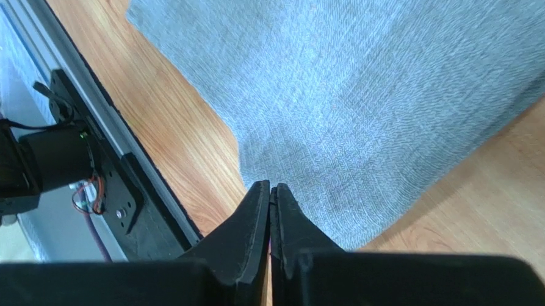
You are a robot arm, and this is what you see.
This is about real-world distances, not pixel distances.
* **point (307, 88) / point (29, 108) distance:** 20.2 inches
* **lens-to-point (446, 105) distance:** 6.3 inches
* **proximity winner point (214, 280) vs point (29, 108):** Point (214, 280)
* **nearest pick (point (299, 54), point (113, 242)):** Point (299, 54)
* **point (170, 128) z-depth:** 12.7 inches
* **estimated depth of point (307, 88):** 8.3 inches
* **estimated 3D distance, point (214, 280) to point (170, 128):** 11.5 inches
